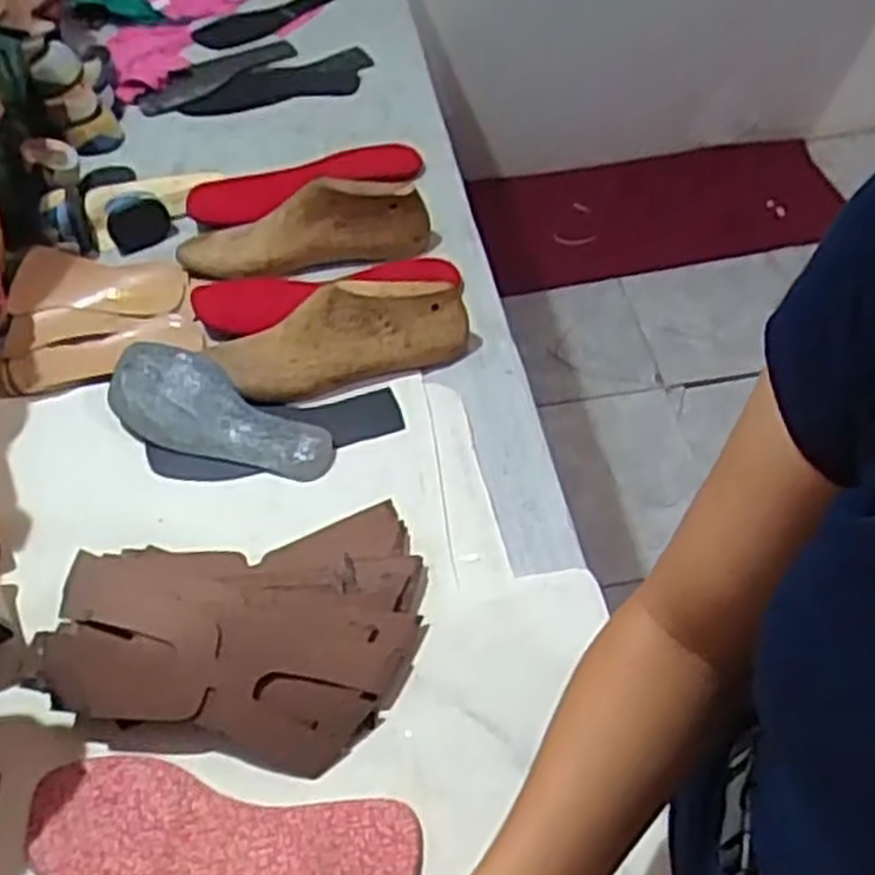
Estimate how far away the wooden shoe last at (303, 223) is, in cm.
86.7
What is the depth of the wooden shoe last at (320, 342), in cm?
76.2
